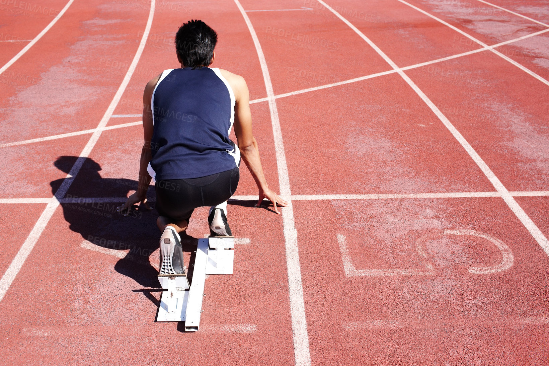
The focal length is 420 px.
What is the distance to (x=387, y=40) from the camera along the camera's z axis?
33.7ft

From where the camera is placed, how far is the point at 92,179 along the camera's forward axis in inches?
206

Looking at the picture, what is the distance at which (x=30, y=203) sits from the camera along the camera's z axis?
15.7 ft

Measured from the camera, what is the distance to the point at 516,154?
231 inches

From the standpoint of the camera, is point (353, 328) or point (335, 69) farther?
point (335, 69)

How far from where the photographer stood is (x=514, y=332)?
3331 mm

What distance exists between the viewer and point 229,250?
404cm

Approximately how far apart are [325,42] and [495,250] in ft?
23.7

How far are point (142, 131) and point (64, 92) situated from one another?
2.34 m

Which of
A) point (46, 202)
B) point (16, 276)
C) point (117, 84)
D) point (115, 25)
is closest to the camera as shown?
point (16, 276)

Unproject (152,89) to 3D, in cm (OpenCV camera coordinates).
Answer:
(-90, -70, 314)

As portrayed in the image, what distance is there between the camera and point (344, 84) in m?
7.96

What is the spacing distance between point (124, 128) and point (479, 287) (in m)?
5.13

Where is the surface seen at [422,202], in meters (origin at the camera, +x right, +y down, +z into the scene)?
(1.70, 0.22, 4.88)

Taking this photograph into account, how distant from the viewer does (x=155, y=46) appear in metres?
9.78

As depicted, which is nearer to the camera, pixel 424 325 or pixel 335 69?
pixel 424 325

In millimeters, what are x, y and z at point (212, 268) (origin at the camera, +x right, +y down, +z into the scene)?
(-564, 771, 3850)

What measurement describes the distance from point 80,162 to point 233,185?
321 centimetres

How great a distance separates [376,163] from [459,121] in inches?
78.7

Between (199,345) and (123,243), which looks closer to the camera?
(199,345)

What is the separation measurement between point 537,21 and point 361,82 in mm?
7445

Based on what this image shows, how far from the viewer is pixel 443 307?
3.55 m

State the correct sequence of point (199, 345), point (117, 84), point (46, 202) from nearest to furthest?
point (199, 345), point (46, 202), point (117, 84)
